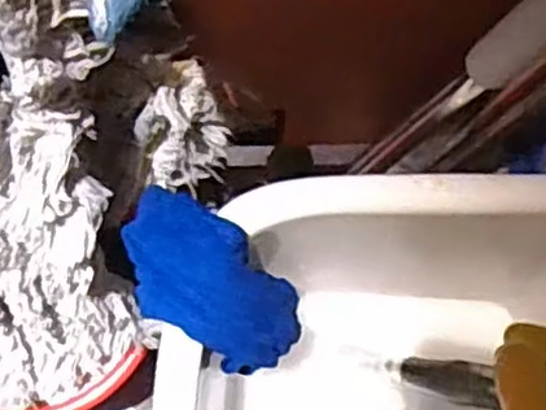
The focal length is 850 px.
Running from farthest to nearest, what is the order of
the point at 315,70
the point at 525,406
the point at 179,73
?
the point at 315,70 → the point at 179,73 → the point at 525,406

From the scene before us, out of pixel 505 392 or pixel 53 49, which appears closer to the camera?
pixel 505 392

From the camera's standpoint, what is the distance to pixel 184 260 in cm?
59.4

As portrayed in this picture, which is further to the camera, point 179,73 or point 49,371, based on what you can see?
point 49,371

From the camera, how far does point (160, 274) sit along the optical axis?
0.596 meters

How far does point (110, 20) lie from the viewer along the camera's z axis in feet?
1.355

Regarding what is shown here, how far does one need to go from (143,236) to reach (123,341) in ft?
0.974

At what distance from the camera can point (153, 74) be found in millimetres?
769

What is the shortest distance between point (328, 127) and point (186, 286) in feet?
1.720

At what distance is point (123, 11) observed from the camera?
0.409 m

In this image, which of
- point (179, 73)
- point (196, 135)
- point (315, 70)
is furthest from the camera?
point (315, 70)

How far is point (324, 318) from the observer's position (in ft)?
2.785

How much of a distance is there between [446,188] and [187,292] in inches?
7.88

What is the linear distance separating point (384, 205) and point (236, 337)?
0.473ft

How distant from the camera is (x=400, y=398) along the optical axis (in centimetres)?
85.9

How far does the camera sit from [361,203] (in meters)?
0.628

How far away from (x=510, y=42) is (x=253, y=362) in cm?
29.3

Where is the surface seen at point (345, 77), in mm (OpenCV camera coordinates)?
(86, -153, 1041)

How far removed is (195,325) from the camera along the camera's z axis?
0.597 metres

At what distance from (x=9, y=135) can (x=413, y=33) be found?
1.805 ft

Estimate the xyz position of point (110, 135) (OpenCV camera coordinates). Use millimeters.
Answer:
(-161, -69, 838)

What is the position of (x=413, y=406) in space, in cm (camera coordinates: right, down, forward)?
(13.8, 20.0, 85.7)

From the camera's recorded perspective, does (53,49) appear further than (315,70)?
No
